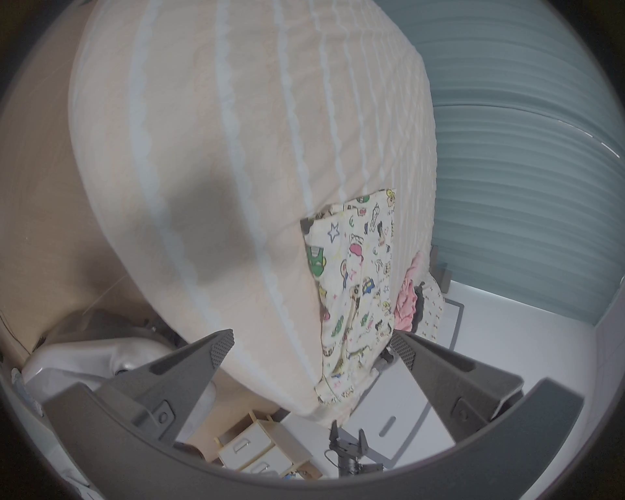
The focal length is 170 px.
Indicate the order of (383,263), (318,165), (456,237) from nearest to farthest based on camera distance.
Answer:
(318,165) < (383,263) < (456,237)

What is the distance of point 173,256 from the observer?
0.393 ft

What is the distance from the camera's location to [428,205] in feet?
2.69

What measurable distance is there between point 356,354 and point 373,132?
23.71 inches

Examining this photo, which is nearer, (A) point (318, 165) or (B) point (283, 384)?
(A) point (318, 165)

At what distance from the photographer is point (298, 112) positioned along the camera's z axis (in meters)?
0.17

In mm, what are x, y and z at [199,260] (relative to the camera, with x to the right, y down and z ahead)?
(-103, 9, 136)

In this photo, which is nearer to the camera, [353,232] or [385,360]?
[353,232]

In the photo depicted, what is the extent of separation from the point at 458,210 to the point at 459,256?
541 mm

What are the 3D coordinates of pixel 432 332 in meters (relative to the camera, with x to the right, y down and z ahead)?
(0.935, 0.637, 1.062)

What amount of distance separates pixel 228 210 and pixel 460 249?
1964 mm

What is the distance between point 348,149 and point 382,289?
16.12 inches

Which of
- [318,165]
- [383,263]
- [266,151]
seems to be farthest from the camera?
[383,263]

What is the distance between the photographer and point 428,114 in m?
0.63

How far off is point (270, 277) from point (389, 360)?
94.4 cm

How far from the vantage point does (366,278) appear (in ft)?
1.25

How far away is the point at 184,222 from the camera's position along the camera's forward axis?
0.12 m

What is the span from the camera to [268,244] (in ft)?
0.61

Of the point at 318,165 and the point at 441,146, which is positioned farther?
the point at 441,146

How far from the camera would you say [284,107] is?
0.502ft

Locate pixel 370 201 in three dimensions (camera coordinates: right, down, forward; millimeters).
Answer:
(113, -96, 311)

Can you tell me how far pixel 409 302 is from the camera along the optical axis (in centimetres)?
69.2

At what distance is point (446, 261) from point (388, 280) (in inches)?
63.47
